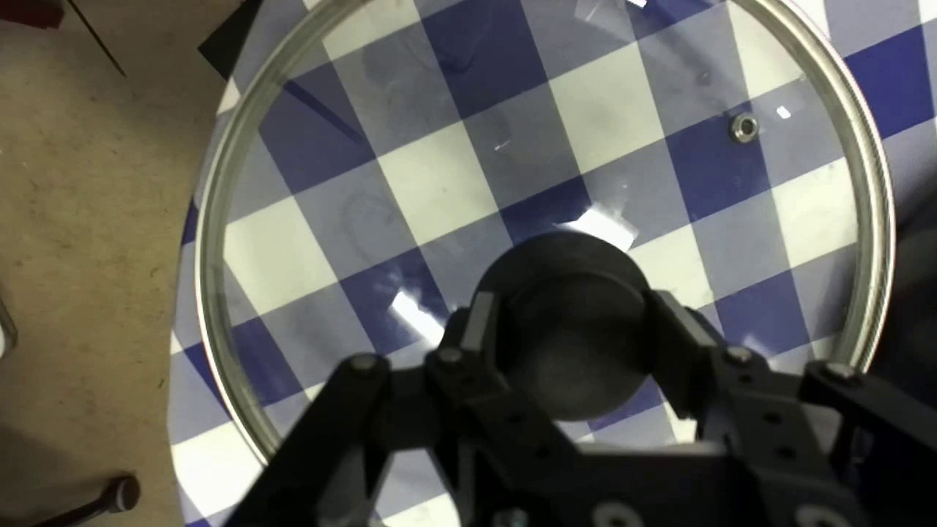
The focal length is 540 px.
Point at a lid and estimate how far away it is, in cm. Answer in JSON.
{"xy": [454, 126], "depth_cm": 23.0}
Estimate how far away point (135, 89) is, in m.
0.880
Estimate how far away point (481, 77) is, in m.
0.224
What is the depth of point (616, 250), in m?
0.165
